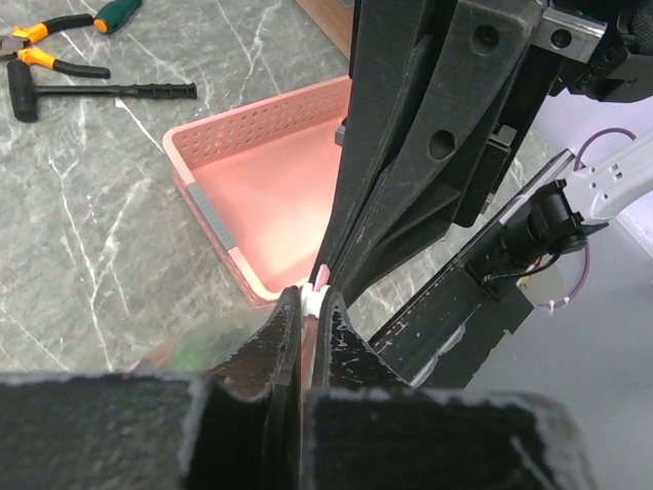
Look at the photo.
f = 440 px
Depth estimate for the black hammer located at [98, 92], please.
The camera is 53.0 centimetres from the black hammer located at [98, 92].
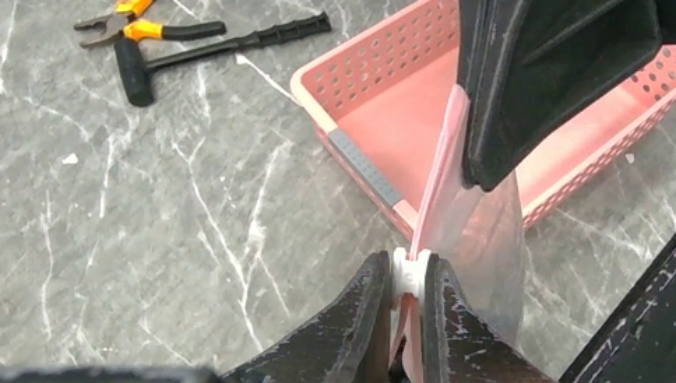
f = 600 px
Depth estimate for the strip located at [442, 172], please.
The camera is 16.3 centimetres from the strip located at [442, 172].
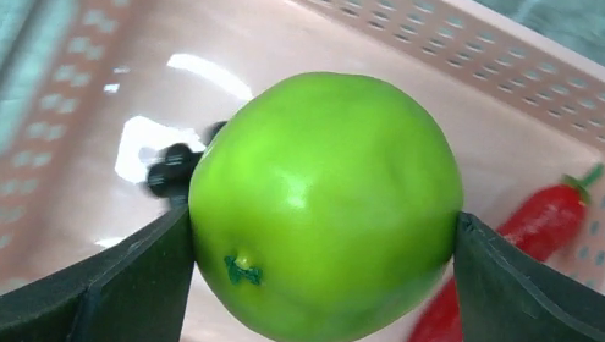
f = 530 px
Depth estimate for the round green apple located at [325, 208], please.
The camera is 12.1 centimetres from the round green apple located at [325, 208].
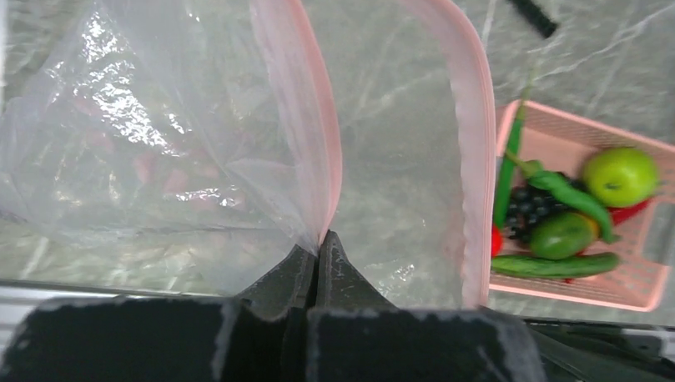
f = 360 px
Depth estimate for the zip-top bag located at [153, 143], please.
The camera is 34.9 centimetres from the zip-top bag located at [153, 143].
